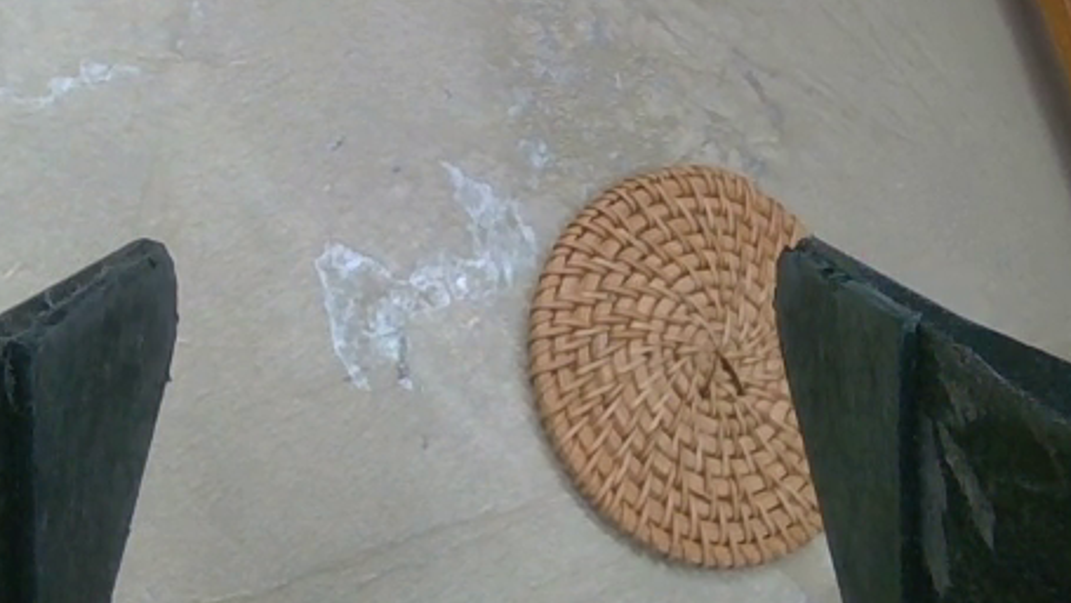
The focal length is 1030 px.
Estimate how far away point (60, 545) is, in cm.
10.9
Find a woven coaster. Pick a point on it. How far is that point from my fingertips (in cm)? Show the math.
Where the fingertips would meet: pixel (474, 260), depth ≈ 15.0 cm
Woven coaster: pixel (655, 368), depth ≈ 25.1 cm
Forward = object depth - fingertip depth = 25.1 - 15.0 = 10.1 cm
Right of the fingertips ≈ 4.3 cm
Down from the fingertips ≈ 3.7 cm
Straight-line distance = sqrt(forward^2 + right^2 + down^2) = sqrt(10.1^2 + 4.3^2 + 3.7^2) = 11.6 cm
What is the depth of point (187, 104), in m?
0.235
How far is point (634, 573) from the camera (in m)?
0.239
